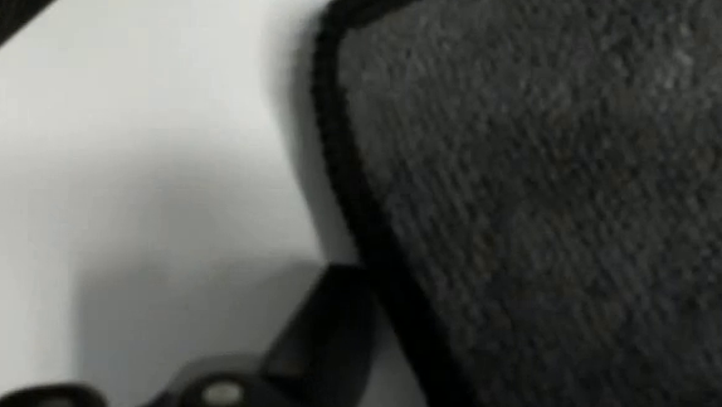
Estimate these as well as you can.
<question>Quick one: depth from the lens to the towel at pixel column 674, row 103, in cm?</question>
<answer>15.1</answer>
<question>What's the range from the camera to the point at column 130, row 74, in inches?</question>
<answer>6.1</answer>
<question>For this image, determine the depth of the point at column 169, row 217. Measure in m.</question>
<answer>0.153</answer>
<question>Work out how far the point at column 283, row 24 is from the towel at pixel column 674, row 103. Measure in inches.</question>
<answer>2.6</answer>
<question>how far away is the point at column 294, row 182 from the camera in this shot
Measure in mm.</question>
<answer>155</answer>
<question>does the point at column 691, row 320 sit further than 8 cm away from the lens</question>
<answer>yes</answer>
